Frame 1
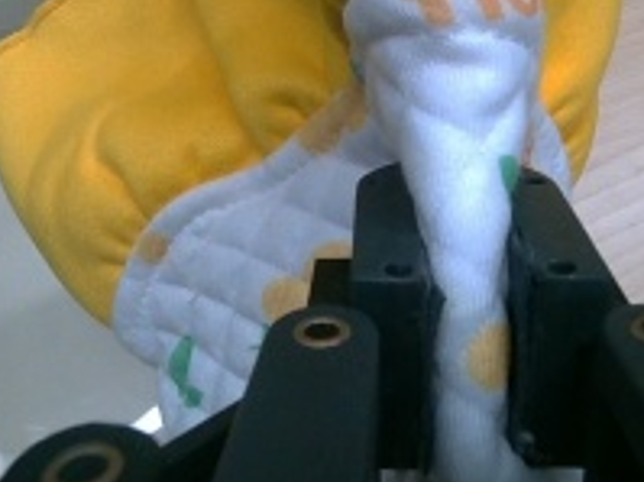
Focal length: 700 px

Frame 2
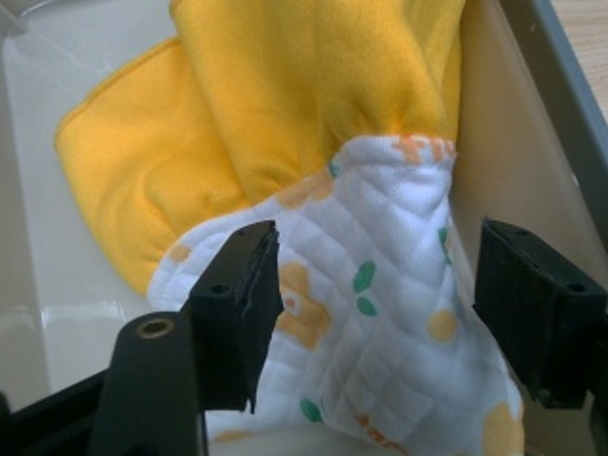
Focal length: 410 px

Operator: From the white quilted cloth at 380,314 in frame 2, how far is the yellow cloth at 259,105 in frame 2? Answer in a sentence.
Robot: The estimated distance from the yellow cloth at 259,105 in frame 2 to the white quilted cloth at 380,314 in frame 2 is 7.7 cm.
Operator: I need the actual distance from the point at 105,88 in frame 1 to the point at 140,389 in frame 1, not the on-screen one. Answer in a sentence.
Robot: Between the point at 105,88 in frame 1 and the point at 140,389 in frame 1, the distance is 14.8 cm.
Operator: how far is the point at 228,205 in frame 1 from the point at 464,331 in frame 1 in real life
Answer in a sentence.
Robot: The 3D distance between the point at 464,331 in frame 1 and the point at 228,205 in frame 1 comes to 6.3 cm.
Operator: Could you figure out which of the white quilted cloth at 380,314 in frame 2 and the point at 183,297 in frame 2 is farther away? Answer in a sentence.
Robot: Between the point at 183,297 in frame 2 and the white quilted cloth at 380,314 in frame 2, the one that lies farther from the camera is the point at 183,297 in frame 2.
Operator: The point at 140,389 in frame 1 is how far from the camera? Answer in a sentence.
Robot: The distance between the lens and the point at 140,389 in frame 1 is 28.1 cm.
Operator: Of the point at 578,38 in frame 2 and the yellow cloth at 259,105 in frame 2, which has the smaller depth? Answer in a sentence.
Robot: For the point at 578,38 in frame 2 versus the yellow cloth at 259,105 in frame 2, closer to the camera is the yellow cloth at 259,105 in frame 2.
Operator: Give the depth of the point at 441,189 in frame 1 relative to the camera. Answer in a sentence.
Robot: Relative to the camera, the point at 441,189 in frame 1 sits at a depth of 8.1 cm.
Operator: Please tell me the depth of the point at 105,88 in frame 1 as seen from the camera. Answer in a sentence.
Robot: The point at 105,88 in frame 1 has a depth from the camera of 16.5 cm.
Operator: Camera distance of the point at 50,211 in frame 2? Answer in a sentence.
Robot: Seen from the camera, the point at 50,211 in frame 2 lies at a depth of 18.4 cm.
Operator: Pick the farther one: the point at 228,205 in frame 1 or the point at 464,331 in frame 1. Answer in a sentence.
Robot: Of the pair the point at 228,205 in frame 1 and the point at 464,331 in frame 1, the one farther out is the point at 228,205 in frame 1.
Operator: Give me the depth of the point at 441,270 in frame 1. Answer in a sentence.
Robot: Seen from the camera, the point at 441,270 in frame 1 lies at a depth of 8.2 cm.
